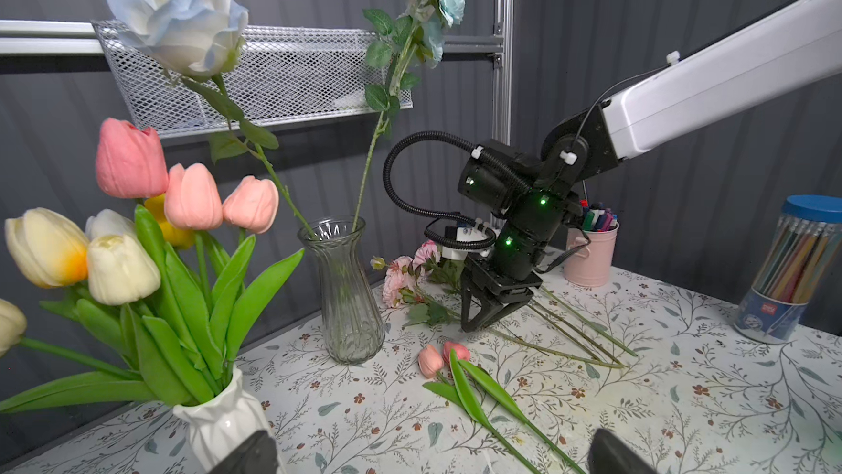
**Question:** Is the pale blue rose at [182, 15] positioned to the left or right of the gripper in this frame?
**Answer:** left

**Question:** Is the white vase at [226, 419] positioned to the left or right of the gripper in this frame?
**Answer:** left

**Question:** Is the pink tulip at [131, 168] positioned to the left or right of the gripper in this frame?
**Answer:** left

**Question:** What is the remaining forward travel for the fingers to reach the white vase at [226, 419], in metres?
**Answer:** 0.119 metres

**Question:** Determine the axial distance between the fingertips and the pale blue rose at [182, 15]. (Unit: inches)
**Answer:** 7.1 inches

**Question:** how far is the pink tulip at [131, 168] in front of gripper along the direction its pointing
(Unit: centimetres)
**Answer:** 14.1 centimetres

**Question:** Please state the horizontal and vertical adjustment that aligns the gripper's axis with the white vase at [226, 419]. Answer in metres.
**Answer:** left 0.167 metres / down 0.140 metres

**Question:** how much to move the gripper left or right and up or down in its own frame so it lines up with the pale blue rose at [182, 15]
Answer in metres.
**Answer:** left 0.153 metres / up 0.127 metres

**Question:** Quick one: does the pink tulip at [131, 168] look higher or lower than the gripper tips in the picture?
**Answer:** higher

